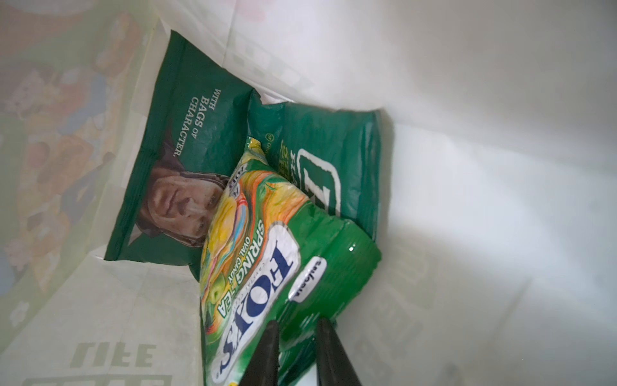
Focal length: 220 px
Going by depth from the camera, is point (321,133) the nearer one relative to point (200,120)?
Yep.
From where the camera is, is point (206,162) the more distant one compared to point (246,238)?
Yep.
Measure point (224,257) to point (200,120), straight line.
11.8 centimetres.
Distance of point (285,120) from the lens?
16.8 centimetres.
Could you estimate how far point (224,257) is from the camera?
16.9 centimetres.
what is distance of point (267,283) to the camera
12.1 centimetres.
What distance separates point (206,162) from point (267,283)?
13.7 centimetres.
